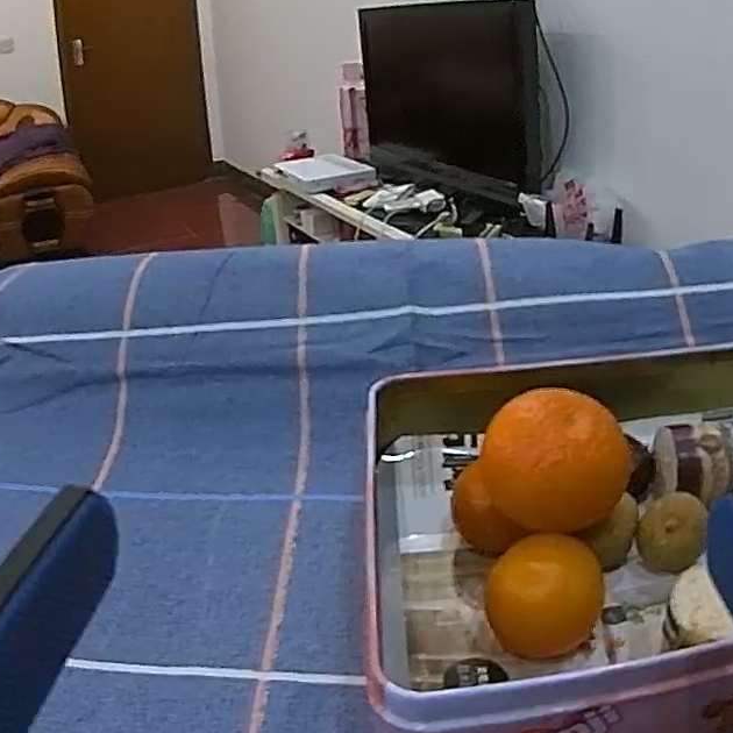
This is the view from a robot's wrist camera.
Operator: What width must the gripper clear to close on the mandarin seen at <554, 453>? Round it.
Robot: 0.05 metres
